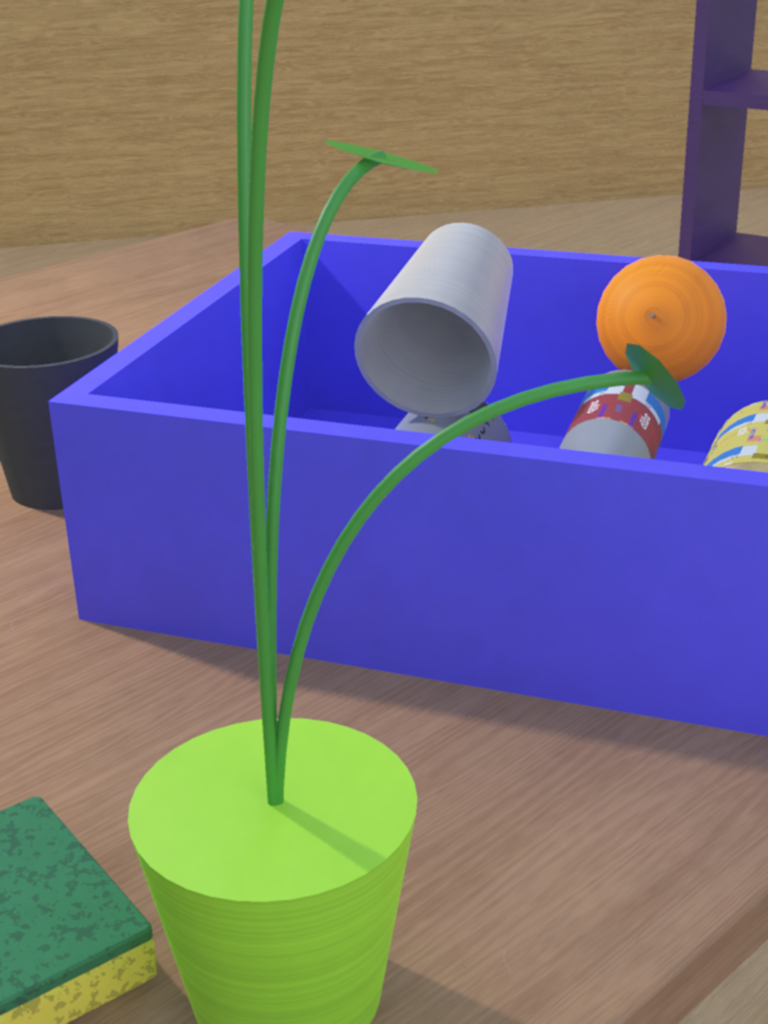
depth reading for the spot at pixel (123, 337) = 110 cm
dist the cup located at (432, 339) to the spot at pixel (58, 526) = 24 cm
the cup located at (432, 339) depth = 80 cm
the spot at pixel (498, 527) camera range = 62 cm
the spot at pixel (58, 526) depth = 82 cm
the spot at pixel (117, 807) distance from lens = 59 cm
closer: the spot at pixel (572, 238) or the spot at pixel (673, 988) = The spot at pixel (673, 988)
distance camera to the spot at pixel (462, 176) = 401 cm
